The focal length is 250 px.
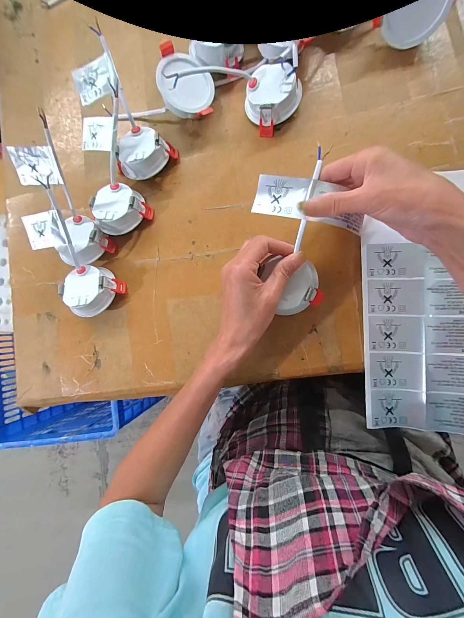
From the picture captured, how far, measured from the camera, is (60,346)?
366 mm

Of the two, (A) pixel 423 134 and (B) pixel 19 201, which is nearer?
(A) pixel 423 134

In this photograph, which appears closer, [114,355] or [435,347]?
[435,347]

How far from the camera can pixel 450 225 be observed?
0.622 ft

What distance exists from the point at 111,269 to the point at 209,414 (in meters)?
0.278

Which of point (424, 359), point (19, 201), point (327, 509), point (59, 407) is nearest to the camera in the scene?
point (327, 509)

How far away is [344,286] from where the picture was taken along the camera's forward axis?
31.0 cm

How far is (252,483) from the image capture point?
0.815 feet

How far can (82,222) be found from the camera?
0.346 metres

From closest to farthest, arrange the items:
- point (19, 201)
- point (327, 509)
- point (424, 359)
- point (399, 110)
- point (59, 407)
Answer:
point (327, 509) < point (424, 359) < point (399, 110) < point (19, 201) < point (59, 407)

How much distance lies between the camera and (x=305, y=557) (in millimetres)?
167

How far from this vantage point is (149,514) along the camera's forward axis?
257mm

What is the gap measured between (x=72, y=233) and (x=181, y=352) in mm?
217

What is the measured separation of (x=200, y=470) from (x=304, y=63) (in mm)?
622

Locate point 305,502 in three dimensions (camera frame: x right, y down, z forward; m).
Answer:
(0.058, 0.153, 0.200)

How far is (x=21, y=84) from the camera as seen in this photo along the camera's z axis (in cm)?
39.9

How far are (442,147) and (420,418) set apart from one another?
0.316m

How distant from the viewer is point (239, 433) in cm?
36.0

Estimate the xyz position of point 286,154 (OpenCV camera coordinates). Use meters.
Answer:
(0.072, -0.205, 0.336)

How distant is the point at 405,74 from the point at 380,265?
0.245 m

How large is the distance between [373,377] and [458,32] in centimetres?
42.0

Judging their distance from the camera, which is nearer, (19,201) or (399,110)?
(399,110)

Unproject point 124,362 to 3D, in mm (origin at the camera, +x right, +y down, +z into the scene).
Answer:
(-148, 73, 349)
